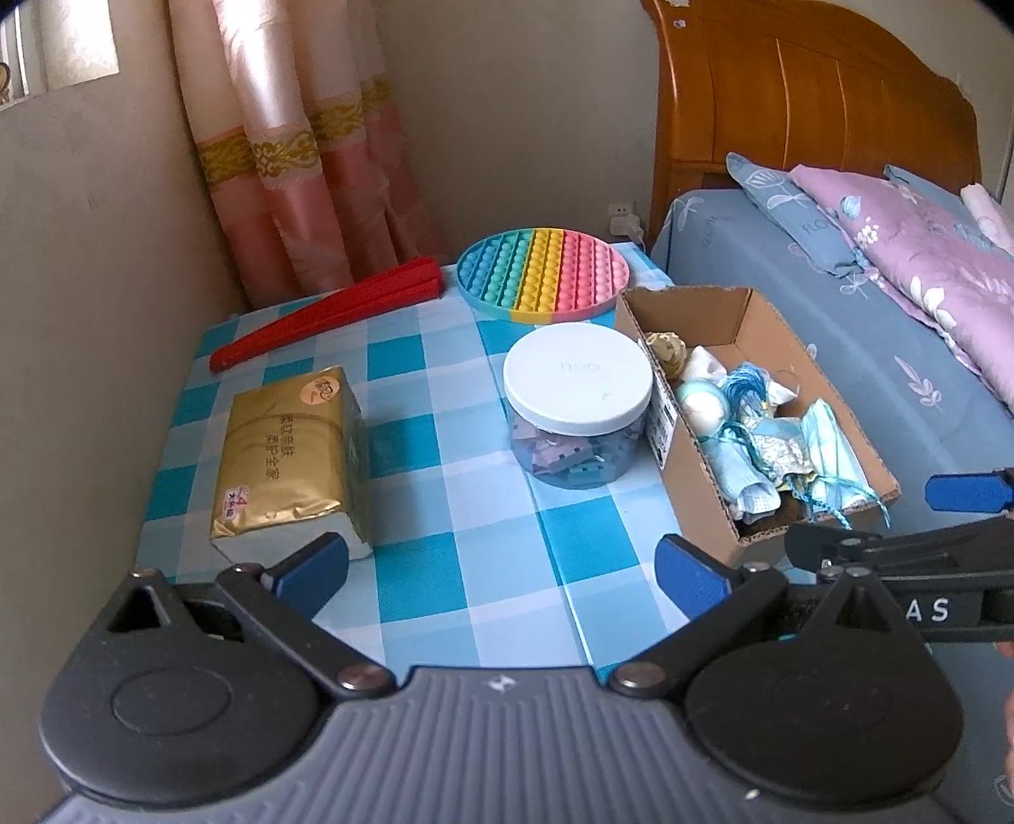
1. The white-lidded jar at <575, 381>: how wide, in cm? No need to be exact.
Roughly 9 centimeters.
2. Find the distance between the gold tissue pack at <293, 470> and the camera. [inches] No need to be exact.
Close to 11 inches.
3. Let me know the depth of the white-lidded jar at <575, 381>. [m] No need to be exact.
0.30 meters or so.
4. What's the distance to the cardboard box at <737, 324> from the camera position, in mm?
Roughly 395 millimeters.
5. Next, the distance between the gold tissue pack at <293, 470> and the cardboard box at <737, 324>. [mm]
About 387 millimeters, straight-line.
